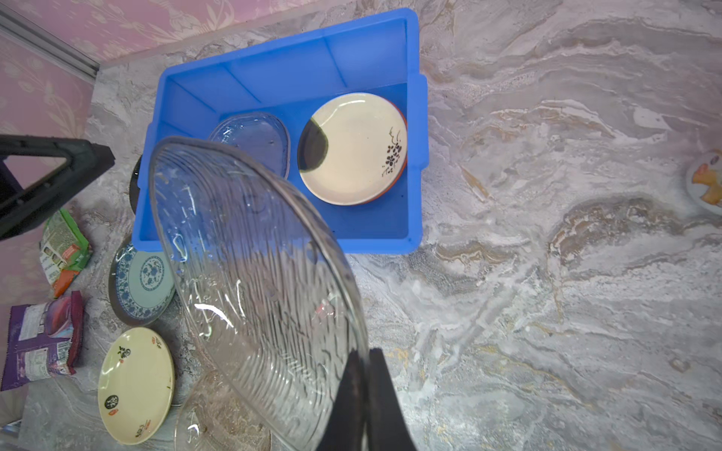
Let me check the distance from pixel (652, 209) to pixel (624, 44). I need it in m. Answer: It's about 0.186 metres.
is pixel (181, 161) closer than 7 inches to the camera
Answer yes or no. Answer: yes
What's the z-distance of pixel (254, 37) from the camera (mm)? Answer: About 463 millimetres.
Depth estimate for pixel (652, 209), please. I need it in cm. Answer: About 26.3 centimetres from the camera.
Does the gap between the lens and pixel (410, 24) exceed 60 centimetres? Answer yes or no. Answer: no
